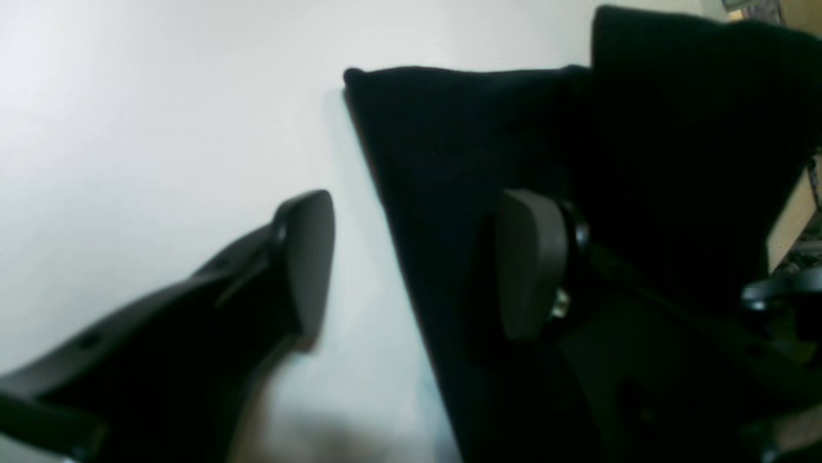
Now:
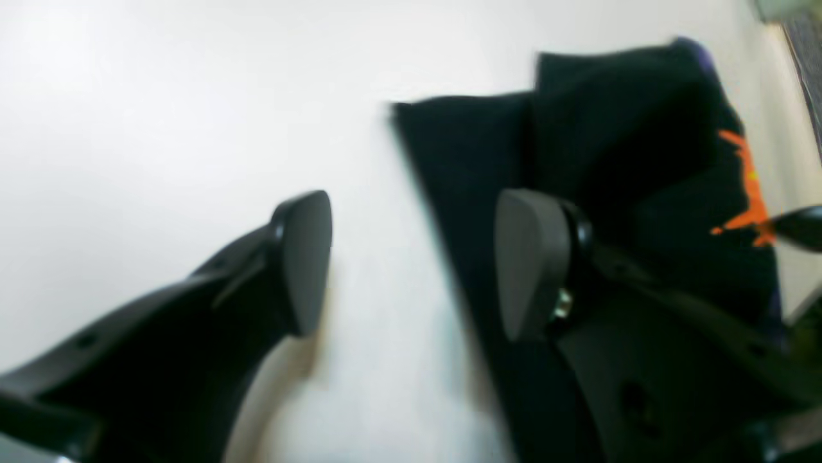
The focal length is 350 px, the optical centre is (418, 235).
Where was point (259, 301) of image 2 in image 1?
on the gripper
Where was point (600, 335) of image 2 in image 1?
on the gripper
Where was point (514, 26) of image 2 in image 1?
out of view
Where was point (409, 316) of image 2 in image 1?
[349, 367]
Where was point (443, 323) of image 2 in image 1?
[395, 370]
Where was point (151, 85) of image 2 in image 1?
out of view
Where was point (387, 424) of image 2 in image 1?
out of view
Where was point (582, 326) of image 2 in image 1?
on the gripper
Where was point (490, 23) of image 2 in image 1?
out of view
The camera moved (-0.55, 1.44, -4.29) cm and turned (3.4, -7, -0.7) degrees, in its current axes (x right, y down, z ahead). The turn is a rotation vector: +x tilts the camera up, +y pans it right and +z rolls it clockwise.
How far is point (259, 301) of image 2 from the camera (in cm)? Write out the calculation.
Same point in image 1: it moves with the camera, so can't triangulate
Depth: about 7.7 cm
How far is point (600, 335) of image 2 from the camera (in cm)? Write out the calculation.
Same point in image 1: it moves with the camera, so can't triangulate
Depth: about 7.4 cm
